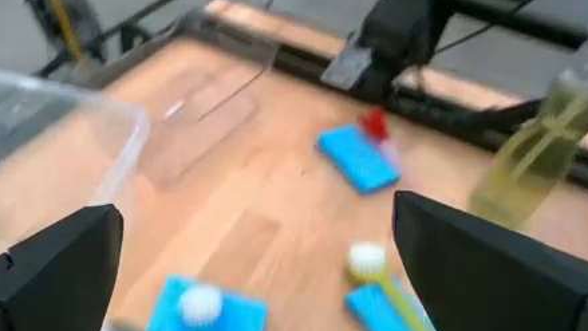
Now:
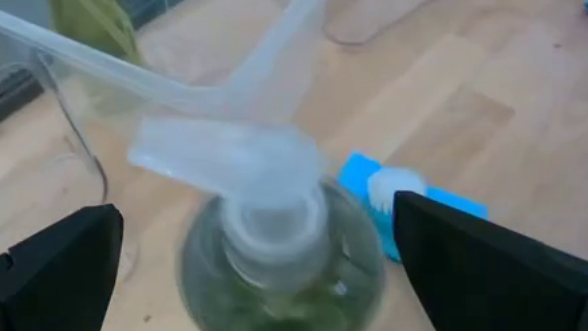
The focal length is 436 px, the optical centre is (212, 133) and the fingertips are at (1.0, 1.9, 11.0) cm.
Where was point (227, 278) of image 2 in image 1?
out of view
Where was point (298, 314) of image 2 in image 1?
out of view
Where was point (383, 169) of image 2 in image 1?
[193, 286]
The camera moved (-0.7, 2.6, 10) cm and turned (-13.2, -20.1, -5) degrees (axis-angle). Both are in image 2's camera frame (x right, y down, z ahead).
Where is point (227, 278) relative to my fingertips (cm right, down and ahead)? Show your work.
Same point in image 1: out of view, so can't triangulate
Depth by eye ≈ 11.2 cm
Right of the camera = (x − centre x) × depth ÷ focal length = (227 − 212) × 11.2 ÷ 436 = 0.4 cm
Down from the camera = (y − centre y) × depth ÷ focal length = (278 − 133) × 11.2 ÷ 436 = 3.7 cm
From the fingertips = (right, down, depth) − fingertips = (0.4, 3.7, 11.2) − (1.0, 1.9, 11.0) = (-0.6, 1.8, 0.2) cm
Is that point where the fingertips would close? no
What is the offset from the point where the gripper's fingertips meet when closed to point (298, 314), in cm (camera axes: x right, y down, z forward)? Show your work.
Same point in image 1: out of view, so can't triangulate
Depth by eye ≈ 11.1 cm
Right of the camera = (x − centre x) × depth ÷ focal length = (298 − 212) × 11.1 ÷ 436 = 2.2 cm
Down from the camera = (y − centre y) × depth ÷ focal length = (314 − 133) × 11.1 ÷ 436 = 4.6 cm
From the fingertips = (right, down, depth) − fingertips = (2.2, 4.6, 11.1) − (1.0, 1.9, 11.0) = (1.2, 2.7, 0.1) cm
Is that point where the fingertips would close? no
